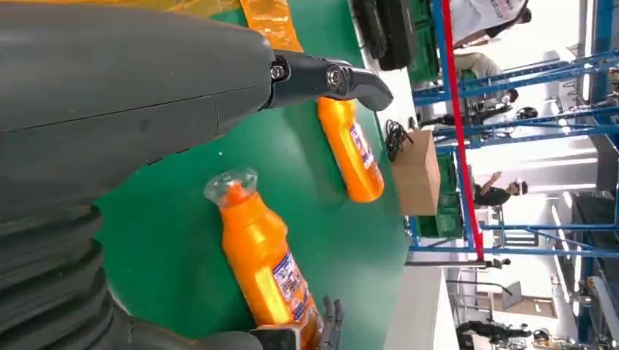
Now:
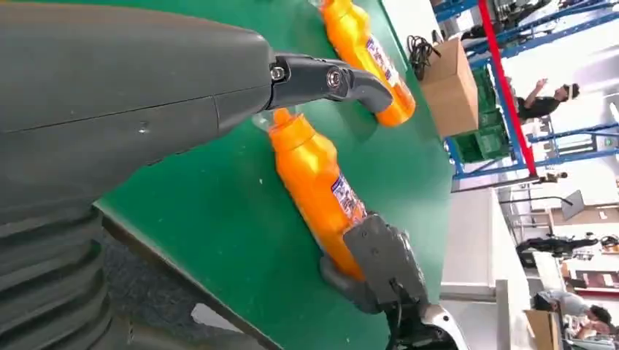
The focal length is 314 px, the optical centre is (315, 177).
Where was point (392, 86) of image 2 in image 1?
[366, 168]
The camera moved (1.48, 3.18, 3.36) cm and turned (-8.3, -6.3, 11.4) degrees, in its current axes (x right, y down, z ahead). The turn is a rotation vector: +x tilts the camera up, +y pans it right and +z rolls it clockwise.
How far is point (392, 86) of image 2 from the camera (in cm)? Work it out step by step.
In image 1: (366, 168)
Lens distortion: small
Corrected for the turn = (366, 168) rotated by (8.3, 6.3, -11.4) degrees = (396, 108)
Shift in y = 108 - 86 = 22 px
Pixels from centre = 108 - 177 = -69 px
Depth = (focal length · move down - pixels from centre · move ahead) / shift = (314 · 3.18 - (-69) · 3.36) / 22 = (998.52 - (-231.84)) / 22 = 1230.36 / 22 = 55.9 cm
